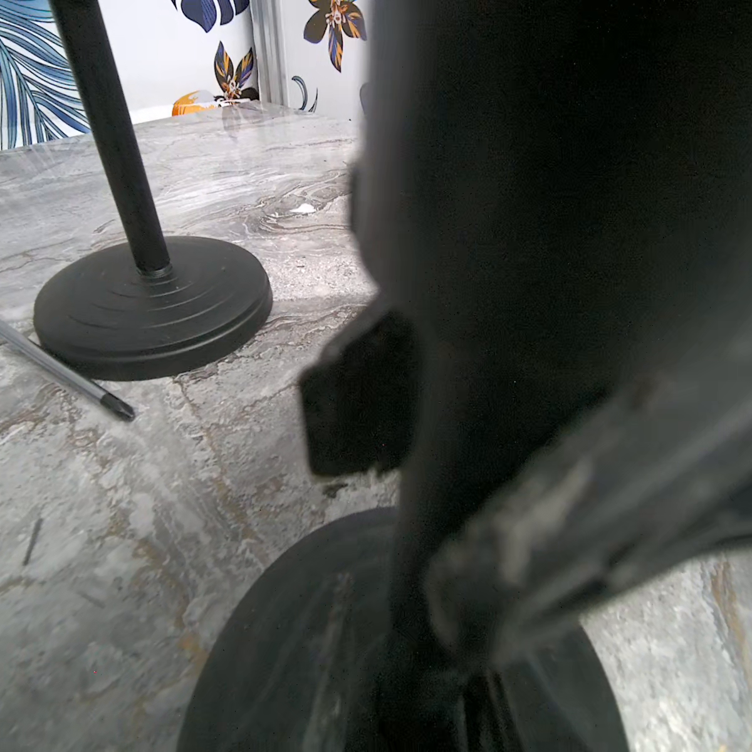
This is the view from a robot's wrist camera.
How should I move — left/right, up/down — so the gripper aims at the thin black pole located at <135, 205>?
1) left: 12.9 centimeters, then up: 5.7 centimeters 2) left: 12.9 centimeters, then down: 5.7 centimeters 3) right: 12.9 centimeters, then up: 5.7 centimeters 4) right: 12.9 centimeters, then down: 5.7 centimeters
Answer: 1
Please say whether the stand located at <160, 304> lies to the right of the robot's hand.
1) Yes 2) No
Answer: 2
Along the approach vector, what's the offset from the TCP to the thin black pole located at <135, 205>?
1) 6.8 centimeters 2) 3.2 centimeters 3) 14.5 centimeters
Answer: 3
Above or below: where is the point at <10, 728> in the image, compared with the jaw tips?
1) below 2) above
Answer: 1
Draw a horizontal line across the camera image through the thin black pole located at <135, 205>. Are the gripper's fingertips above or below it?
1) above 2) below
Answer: 2
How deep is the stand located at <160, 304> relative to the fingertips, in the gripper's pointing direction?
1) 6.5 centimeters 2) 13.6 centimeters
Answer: 2
